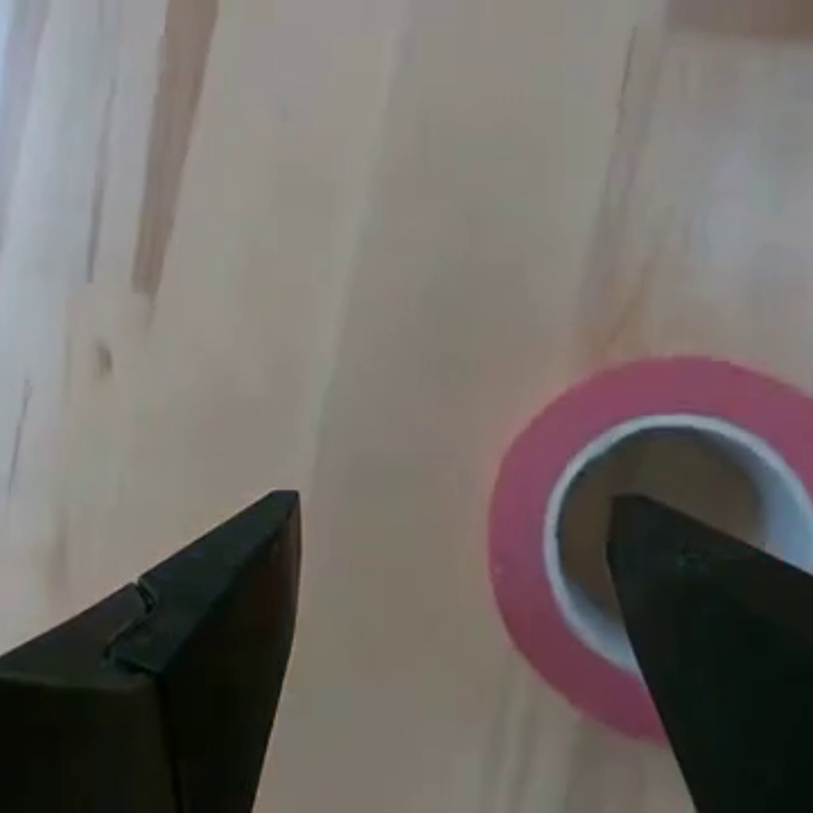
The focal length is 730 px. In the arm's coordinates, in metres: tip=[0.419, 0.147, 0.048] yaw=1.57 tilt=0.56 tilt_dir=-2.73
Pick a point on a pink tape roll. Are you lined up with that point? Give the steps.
Pink tape roll: at (529, 525)
Where the gripper would land: (474, 538)
Error right in the picture ~ 0.009 m
Error up in the picture ~ 0.002 m
Picture right, in the arm's axes = (cos(yaw), sin(yaw)) = (cos(1.57), sin(1.57)) = (0.001, 1.000)
Picture up, in the arm's axes = (-sin(yaw), cos(yaw)) = (-1.000, 0.001)
Move = error right * picture right + error up * picture up = 0.009 * (0.001, 1.000) + 0.002 * (-1.000, 0.001) = (-0.002, 0.009) m
Target = tip + move = (0.419, 0.147) + (-0.002, 0.009) = (0.417, 0.156) m
Distance to move = sqrt((-0.002)**2 + 0.009**2) = 0.009 m
Lined up (within 0.02 m)? 0.009 < 0.02, so yes
